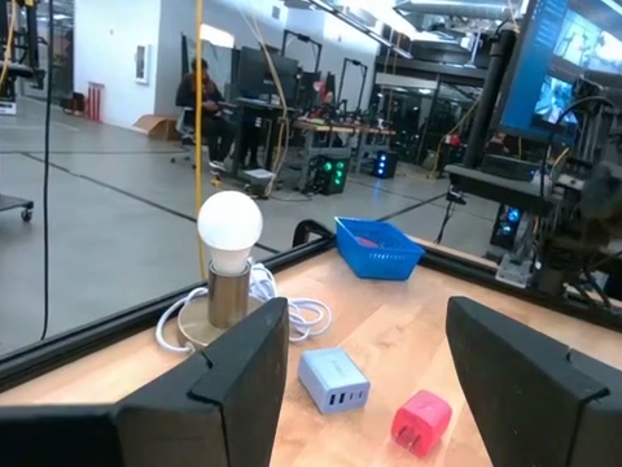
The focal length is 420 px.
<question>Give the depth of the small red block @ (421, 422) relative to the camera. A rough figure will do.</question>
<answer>32 cm</answer>
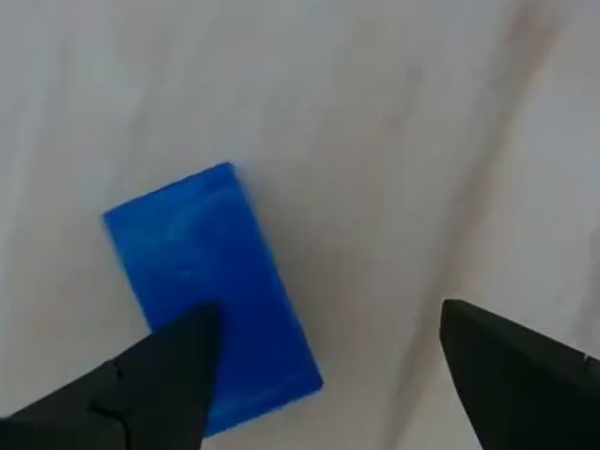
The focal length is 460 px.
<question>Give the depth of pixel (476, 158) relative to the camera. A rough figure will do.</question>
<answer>14 cm</answer>
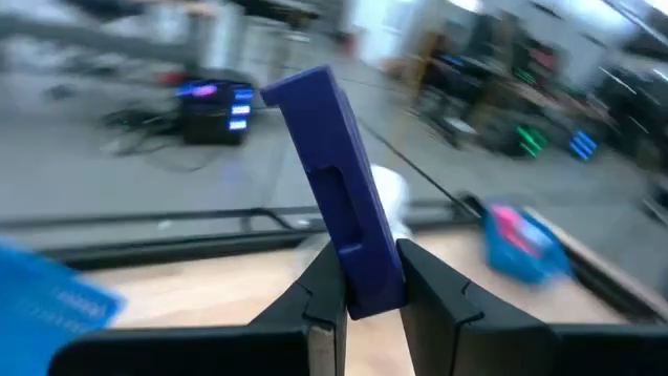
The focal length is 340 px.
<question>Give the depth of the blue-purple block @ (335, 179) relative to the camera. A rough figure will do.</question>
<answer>8 cm</answer>
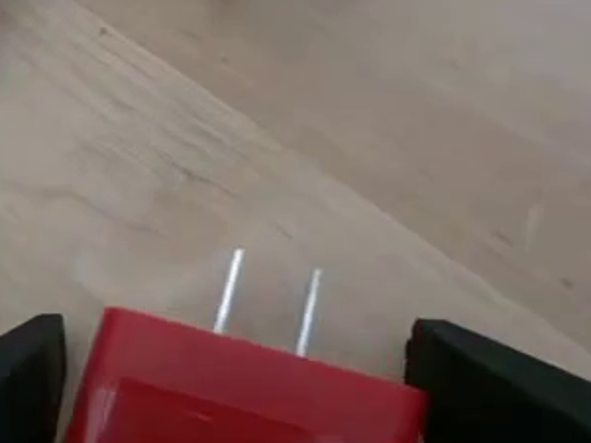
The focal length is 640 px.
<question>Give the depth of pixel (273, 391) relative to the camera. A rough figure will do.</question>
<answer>8 cm</answer>
